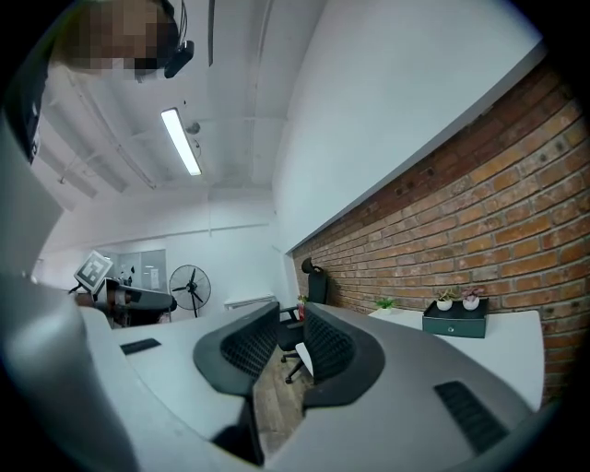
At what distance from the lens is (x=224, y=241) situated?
2.841m

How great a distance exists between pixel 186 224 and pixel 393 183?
366.9cm

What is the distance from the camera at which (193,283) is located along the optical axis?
210.7cm

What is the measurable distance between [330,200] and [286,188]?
1329 millimetres

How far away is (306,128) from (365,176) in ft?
3.271

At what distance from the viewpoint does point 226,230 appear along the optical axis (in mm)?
2924

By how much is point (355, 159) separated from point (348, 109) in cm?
34.2

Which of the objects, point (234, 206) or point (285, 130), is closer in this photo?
point (285, 130)

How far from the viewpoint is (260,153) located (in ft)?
7.820

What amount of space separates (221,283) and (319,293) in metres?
2.156

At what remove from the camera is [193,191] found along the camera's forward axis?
297.5cm

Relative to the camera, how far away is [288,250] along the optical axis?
2551 millimetres

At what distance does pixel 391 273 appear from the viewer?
744 mm

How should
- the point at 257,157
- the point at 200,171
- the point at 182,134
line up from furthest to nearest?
1. the point at 257,157
2. the point at 200,171
3. the point at 182,134

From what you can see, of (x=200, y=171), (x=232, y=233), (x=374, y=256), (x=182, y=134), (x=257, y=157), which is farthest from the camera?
(x=232, y=233)

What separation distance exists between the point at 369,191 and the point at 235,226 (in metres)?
2.880

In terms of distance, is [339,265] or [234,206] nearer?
[339,265]

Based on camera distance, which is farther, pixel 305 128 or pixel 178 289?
pixel 178 289

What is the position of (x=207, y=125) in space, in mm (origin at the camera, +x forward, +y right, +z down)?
(1607, -1339, -1675)

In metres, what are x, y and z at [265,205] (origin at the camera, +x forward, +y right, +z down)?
(3.335, -0.712, -0.725)

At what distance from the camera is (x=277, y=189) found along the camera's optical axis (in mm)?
2806

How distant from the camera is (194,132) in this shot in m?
1.399

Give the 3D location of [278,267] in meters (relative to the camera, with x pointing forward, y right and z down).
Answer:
(2.949, -0.349, 0.719)
